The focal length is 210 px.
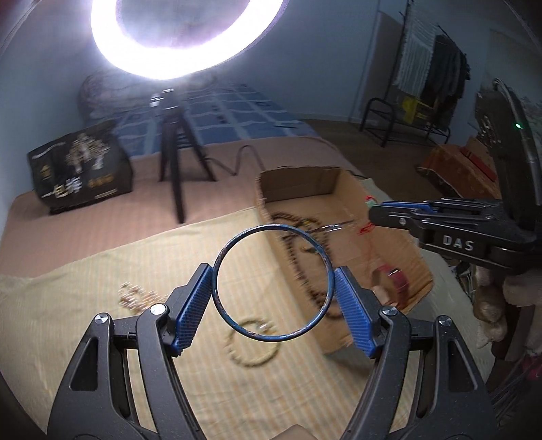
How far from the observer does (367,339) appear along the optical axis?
0.07 m

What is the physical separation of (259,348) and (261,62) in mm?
1690

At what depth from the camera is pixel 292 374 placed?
17.9 centimetres

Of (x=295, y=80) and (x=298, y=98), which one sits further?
(x=298, y=98)

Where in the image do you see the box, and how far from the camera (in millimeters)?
[305,179], 352 millimeters

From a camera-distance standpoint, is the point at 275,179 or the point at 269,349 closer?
the point at 269,349

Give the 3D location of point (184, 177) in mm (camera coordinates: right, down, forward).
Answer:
(-175, -85, 394)

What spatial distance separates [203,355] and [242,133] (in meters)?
0.57

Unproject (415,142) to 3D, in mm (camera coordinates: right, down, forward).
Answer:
(1692, -889, 1904)

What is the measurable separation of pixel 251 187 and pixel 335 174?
0.16m

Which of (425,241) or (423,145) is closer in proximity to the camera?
(425,241)

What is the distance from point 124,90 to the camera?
664mm

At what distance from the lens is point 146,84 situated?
0.70 metres

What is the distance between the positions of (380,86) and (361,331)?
2422 mm

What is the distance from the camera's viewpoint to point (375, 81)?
1612 mm

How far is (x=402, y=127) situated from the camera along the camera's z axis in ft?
6.54

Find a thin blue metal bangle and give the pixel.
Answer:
(216, 271)

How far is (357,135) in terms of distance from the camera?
5.387 ft

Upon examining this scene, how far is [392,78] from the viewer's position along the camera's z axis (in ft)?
4.08
